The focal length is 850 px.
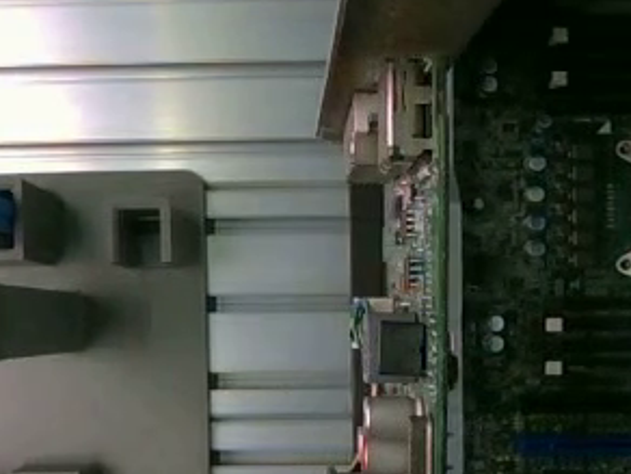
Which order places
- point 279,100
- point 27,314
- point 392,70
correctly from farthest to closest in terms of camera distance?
point 279,100
point 27,314
point 392,70

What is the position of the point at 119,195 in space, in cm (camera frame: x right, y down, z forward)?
(-10.0, -2.0, 44.1)

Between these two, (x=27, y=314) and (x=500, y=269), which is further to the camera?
(x=500, y=269)

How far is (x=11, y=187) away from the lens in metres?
0.405

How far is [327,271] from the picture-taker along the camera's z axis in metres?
0.438

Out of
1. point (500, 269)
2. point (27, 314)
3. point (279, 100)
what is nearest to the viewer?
point (27, 314)

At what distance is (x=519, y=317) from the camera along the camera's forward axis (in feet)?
1.358

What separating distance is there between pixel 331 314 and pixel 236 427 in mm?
76

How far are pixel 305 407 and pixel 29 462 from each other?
0.478 feet

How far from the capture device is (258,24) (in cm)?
45.0

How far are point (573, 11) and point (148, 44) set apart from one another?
0.212 metres

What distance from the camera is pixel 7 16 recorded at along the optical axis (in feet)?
1.501

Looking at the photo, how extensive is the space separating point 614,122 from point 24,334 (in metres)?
0.290

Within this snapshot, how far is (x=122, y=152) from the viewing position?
1.472 ft

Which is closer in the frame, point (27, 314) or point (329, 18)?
point (27, 314)

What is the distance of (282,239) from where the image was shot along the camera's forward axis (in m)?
0.441

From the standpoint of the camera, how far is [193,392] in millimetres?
430

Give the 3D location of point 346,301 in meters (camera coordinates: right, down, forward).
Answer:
(0.016, 0.034, 0.436)

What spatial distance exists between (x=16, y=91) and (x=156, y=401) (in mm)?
176

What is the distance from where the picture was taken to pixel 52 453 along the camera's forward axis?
0.430 metres

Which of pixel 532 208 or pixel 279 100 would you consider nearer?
pixel 532 208

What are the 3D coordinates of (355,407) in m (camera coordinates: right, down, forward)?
(0.020, 0.085, 0.415)

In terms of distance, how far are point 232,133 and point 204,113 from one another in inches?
0.69
